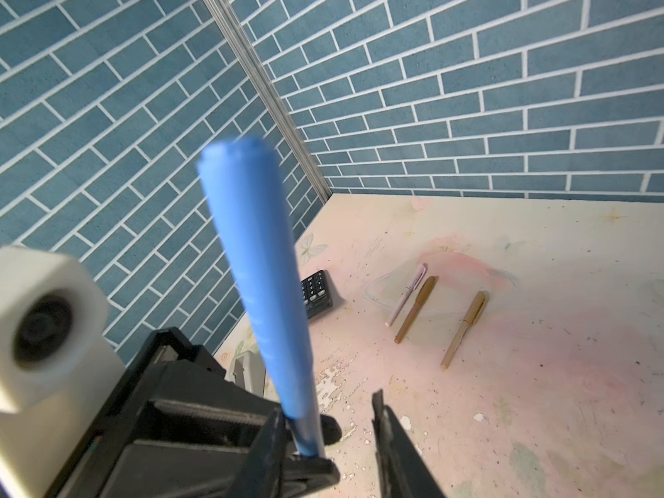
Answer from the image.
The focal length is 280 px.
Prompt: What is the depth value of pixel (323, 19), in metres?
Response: About 0.548 metres.

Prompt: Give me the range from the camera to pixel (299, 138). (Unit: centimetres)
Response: About 83.4 centimetres.

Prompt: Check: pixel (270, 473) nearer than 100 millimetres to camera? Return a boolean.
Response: True

